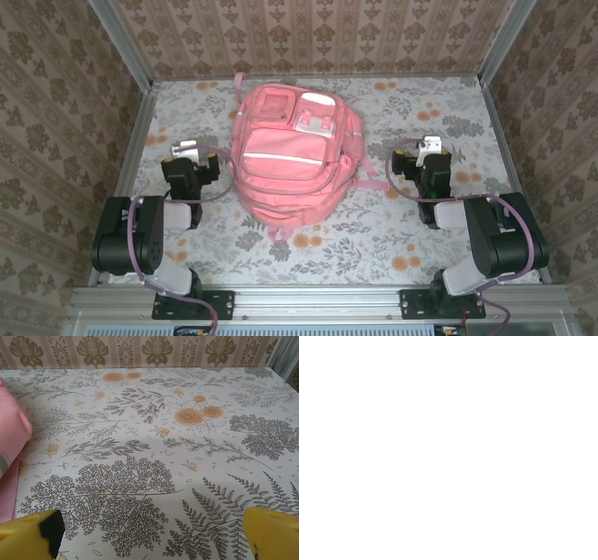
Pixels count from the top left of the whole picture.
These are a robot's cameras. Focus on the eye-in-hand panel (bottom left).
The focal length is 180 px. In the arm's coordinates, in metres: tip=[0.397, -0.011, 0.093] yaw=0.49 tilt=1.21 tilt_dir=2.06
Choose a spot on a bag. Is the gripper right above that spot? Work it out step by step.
Bag: at (11, 429)
Going straight down, the gripper lands at: (152, 557)
Offset right in the picture ≈ -0.146 m
Offset up in the picture ≈ 0.109 m
Picture right, in the arm's axes = (cos(yaw), sin(yaw)) = (cos(0.49), sin(0.49)) = (0.882, 0.471)
Picture up, in the arm's axes = (-sin(yaw), cos(yaw)) = (-0.471, 0.882)
Move = offset right * picture right + offset up * picture up = -0.146 * (0.882, 0.471) + 0.109 * (-0.471, 0.882) = (-0.180, 0.027) m
New position = tip + move = (0.397, -0.011) + (-0.180, 0.027) = (0.217, 0.016) m
Length of the move = sqrt((-0.180)^2 + 0.027^2) = 0.182 m
Lined up (within 0.02 m)? 0.182 >= 0.02, so no
